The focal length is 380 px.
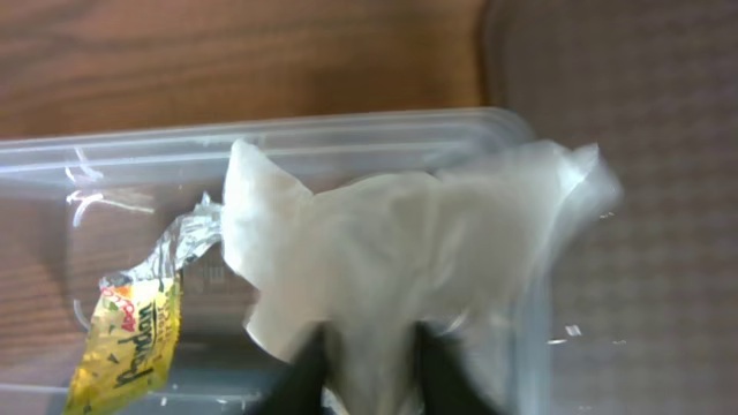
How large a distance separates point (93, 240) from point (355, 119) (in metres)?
0.213

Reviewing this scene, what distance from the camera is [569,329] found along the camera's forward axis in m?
0.225

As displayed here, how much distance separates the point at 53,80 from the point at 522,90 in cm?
34.7

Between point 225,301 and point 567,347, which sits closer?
point 567,347

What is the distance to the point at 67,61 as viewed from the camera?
28.6cm

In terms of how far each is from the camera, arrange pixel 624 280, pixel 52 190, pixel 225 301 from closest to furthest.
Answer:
pixel 624 280 → pixel 225 301 → pixel 52 190

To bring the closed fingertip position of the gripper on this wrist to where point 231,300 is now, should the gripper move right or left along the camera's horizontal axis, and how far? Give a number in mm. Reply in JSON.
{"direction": "left", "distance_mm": 95}

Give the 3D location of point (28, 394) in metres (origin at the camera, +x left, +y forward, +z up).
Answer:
(0.257, 0.278, -0.140)

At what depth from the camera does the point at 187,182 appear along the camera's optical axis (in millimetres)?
264

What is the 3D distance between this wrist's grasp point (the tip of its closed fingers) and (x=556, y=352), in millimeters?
181

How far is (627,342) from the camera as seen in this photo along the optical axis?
22.0 cm

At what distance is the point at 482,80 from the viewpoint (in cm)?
23.8

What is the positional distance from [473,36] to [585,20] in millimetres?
68

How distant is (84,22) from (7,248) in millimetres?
183

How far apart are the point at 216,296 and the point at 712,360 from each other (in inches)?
12.08

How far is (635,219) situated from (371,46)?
198 mm

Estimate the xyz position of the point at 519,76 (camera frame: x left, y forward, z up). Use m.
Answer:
(-0.093, 0.236, 0.083)

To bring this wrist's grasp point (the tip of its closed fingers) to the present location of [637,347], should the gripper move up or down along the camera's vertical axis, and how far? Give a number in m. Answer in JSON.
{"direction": "down", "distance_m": 0.049}

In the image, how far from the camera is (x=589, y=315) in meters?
0.224

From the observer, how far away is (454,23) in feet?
0.801

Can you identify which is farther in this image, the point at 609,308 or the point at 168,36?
the point at 168,36

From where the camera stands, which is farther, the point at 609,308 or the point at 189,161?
the point at 189,161

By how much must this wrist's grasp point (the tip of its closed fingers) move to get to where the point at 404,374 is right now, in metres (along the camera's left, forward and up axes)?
(-0.009, 0.002, -0.009)

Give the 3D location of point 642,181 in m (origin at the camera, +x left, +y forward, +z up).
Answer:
(-0.163, 0.223, 0.016)

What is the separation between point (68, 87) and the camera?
285 millimetres

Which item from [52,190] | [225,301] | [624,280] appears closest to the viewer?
[624,280]

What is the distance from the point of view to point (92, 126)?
0.281 metres
